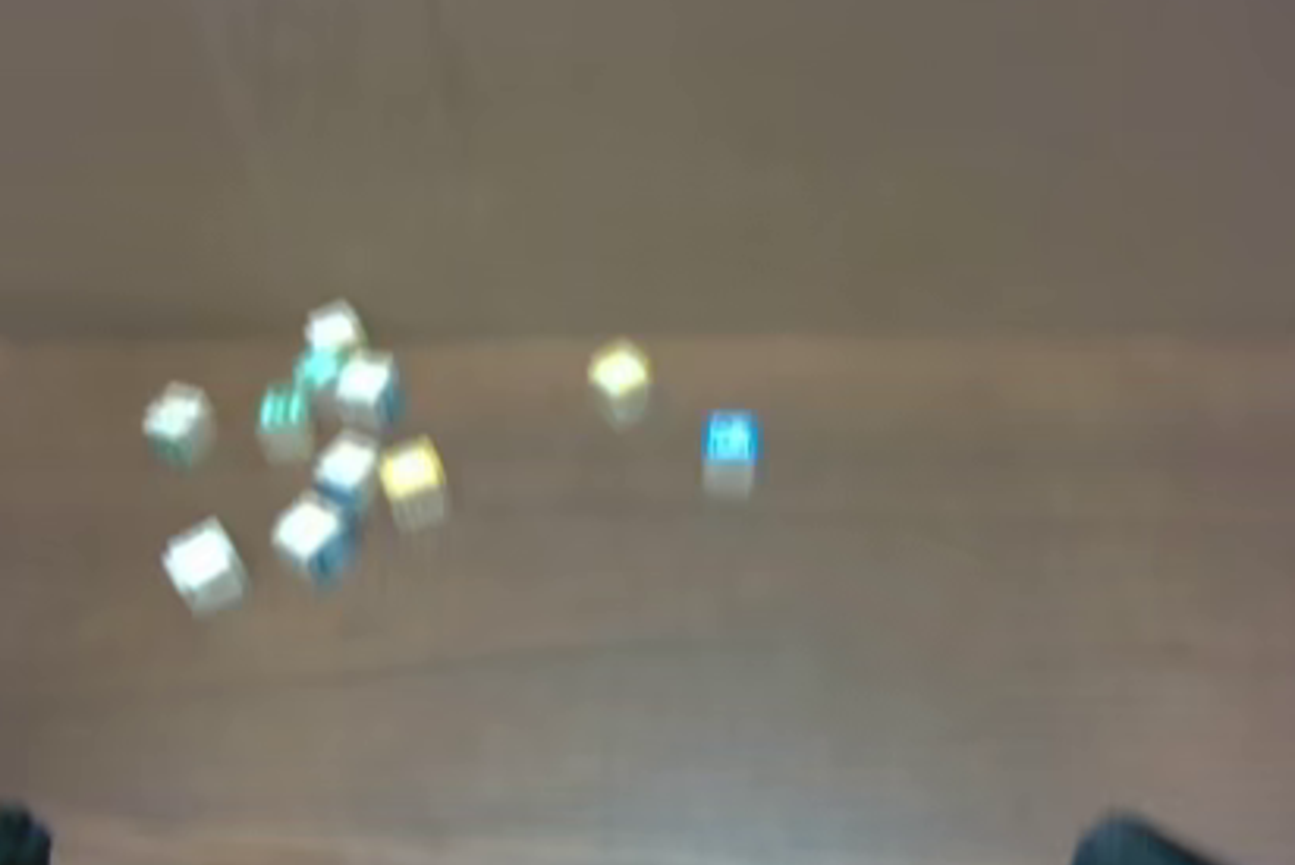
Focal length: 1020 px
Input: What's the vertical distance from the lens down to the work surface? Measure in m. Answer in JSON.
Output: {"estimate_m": 0.458}
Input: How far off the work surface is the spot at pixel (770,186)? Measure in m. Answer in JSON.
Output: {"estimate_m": 0.106}
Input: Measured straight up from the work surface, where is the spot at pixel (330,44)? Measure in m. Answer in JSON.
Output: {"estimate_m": 0.210}
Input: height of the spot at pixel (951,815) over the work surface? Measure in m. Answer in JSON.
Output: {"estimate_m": 0.000}
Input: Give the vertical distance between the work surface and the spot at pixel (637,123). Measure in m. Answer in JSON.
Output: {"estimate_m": 0.153}
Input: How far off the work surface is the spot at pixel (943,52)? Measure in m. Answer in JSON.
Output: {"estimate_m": 0.186}
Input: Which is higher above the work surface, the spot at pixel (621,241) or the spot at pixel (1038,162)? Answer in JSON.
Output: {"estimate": "spot at pixel (1038,162)"}
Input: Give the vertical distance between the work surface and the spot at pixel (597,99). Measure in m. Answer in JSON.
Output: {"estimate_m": 0.169}
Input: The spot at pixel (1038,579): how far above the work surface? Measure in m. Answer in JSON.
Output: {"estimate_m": 0.000}
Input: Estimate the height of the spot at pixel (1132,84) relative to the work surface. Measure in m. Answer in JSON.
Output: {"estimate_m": 0.163}
